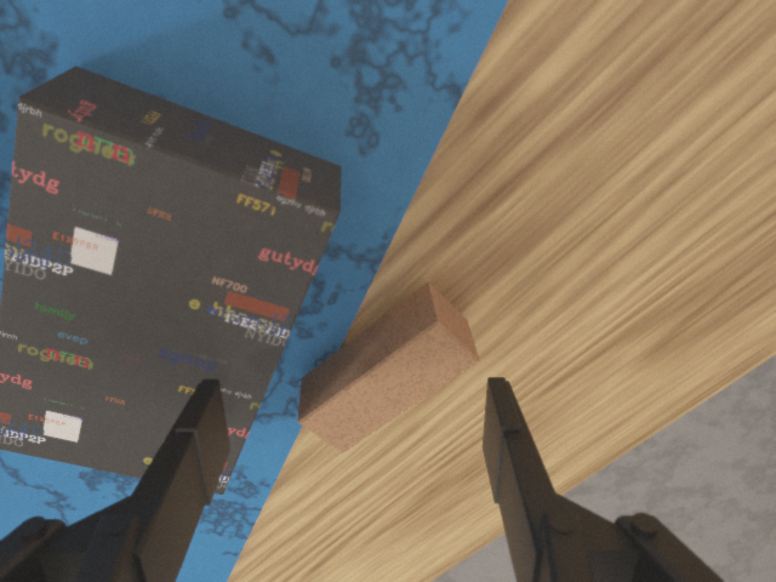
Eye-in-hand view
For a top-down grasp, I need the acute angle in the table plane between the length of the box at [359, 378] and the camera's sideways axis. 41 deg
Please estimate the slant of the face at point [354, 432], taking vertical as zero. 90 deg
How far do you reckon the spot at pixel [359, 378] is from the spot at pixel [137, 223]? 3.1 inches
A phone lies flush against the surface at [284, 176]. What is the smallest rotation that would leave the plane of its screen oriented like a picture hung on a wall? 0 deg
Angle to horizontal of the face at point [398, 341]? 89 deg
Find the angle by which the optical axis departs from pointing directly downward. 33 deg
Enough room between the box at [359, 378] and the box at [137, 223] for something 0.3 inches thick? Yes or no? yes
